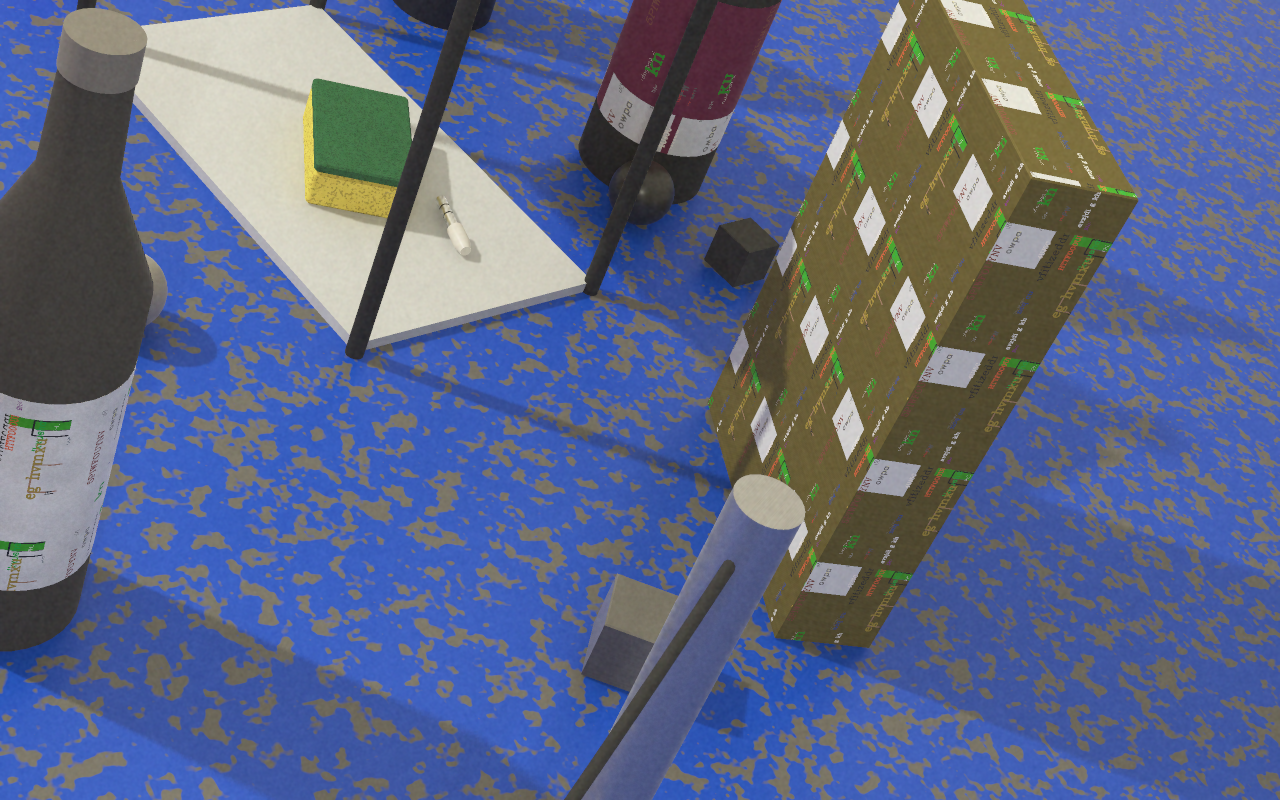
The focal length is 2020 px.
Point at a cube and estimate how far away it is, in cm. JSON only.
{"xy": [741, 252], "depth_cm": 128.7}
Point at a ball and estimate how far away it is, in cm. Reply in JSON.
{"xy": [650, 194], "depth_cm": 128.8}
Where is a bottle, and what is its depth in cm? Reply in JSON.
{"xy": [67, 326], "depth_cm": 77.8}
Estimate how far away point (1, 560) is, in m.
0.85
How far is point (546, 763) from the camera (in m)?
0.95
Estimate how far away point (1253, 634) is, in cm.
121.0
